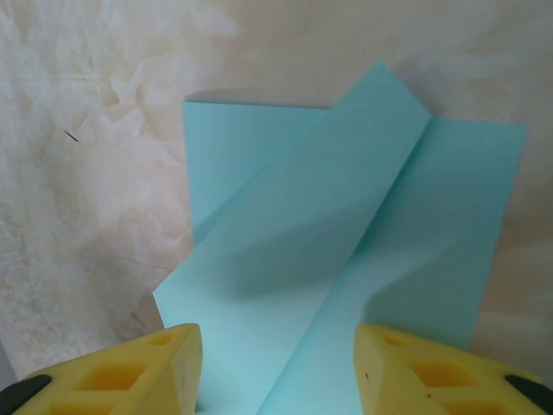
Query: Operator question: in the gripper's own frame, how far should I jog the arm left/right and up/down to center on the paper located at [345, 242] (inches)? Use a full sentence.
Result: The sideways and vertical offset from the gripper's axis to the paper located at [345, 242] is 0.7 inches right and 1.0 inches up.
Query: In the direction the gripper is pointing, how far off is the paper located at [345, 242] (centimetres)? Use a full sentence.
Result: Projected onto the approach axis, the distance from the fingertips to the paper located at [345, 242] comes to 1.0 centimetres.
